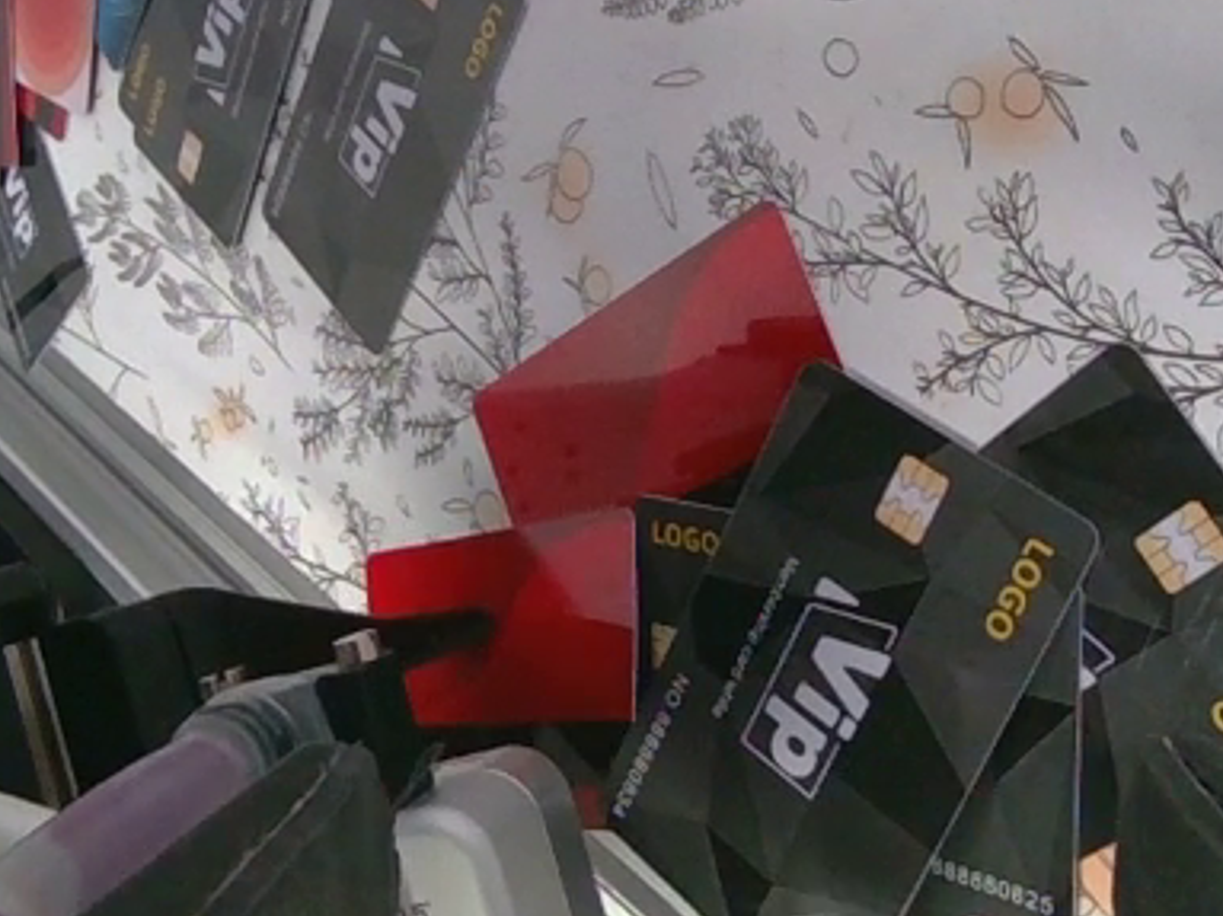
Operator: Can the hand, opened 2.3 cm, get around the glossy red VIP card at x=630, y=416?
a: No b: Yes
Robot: a
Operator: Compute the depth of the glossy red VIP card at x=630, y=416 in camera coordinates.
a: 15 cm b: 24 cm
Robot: b
